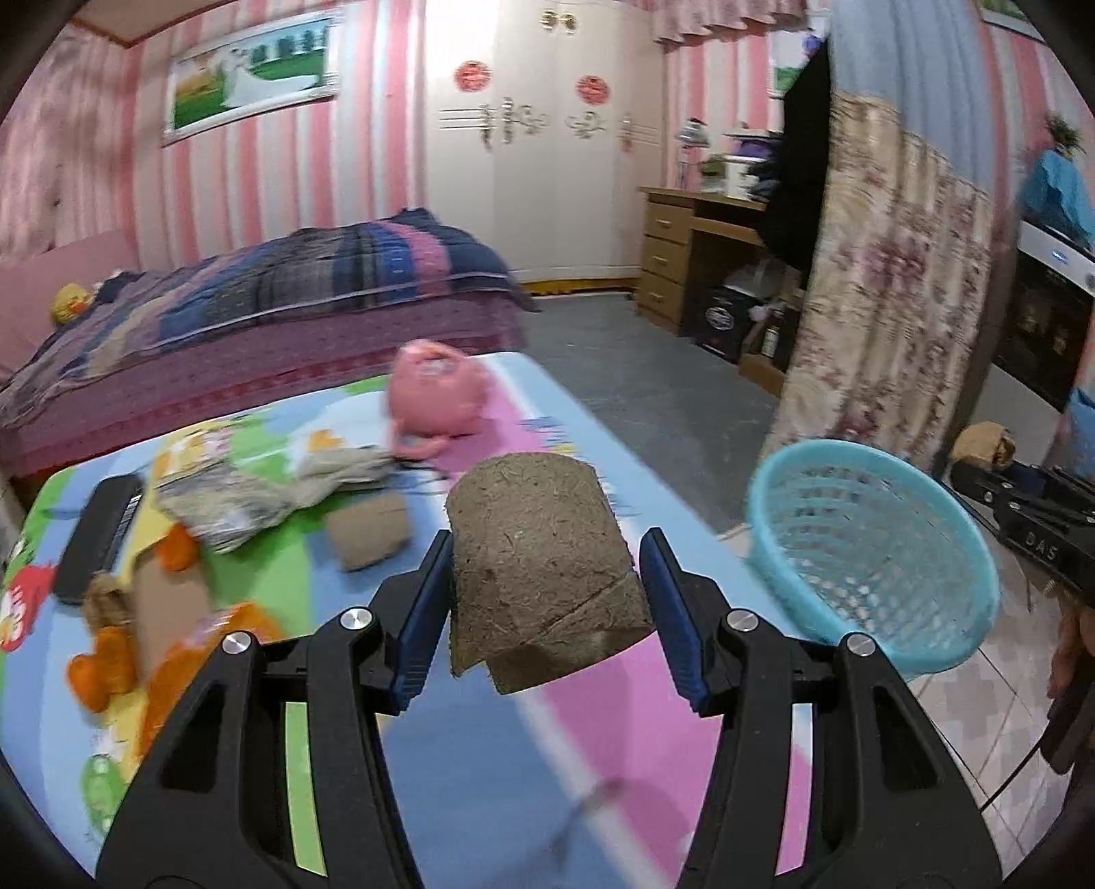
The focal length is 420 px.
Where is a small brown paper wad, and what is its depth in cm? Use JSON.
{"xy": [549, 591], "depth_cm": 9.4}
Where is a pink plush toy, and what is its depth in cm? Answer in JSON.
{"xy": [439, 390], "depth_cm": 32.3}
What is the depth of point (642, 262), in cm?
212.1
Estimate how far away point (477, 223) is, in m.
2.178
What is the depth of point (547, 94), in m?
1.878
